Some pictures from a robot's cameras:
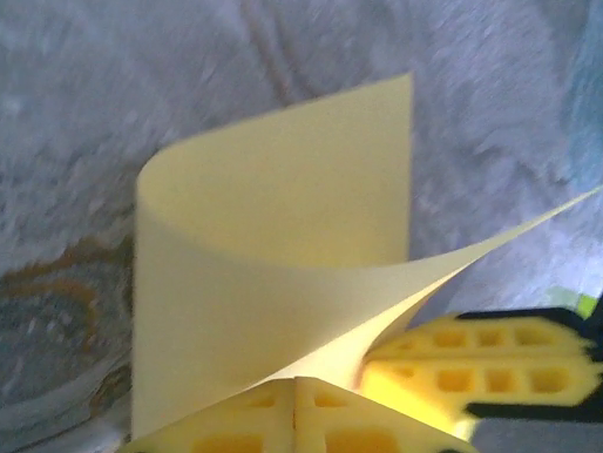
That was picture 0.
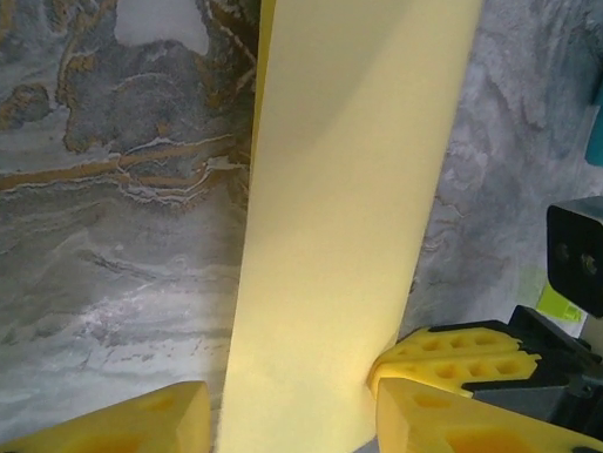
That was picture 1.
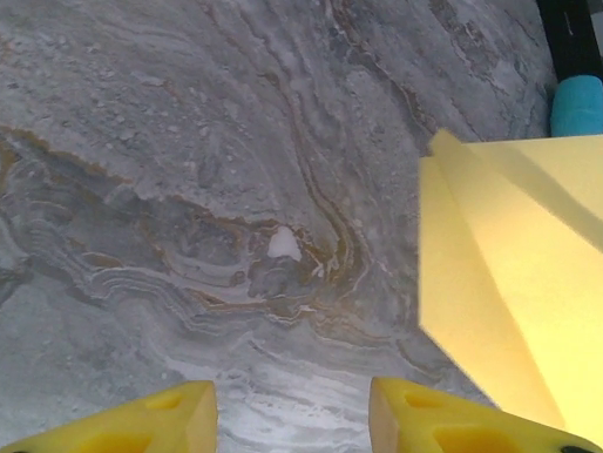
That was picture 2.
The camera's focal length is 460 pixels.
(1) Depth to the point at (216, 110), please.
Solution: Around 230 mm.
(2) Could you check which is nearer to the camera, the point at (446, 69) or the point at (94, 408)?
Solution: The point at (94, 408).
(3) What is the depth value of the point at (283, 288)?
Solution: Around 244 mm.
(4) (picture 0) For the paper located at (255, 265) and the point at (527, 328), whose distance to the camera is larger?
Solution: The point at (527, 328).
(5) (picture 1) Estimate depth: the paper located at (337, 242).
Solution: Around 150 mm.
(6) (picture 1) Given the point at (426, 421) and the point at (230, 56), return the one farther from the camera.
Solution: The point at (230, 56).
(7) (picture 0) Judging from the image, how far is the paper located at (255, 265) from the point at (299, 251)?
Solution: Around 14 mm.
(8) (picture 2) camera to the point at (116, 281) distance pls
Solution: Around 192 mm.
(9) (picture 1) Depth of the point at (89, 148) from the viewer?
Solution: Around 92 mm.
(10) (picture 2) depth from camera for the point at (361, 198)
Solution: Around 287 mm.
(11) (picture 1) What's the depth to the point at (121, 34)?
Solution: Around 90 mm.
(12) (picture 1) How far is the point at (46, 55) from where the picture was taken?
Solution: Around 82 mm.
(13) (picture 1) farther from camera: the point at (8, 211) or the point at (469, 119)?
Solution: The point at (469, 119).
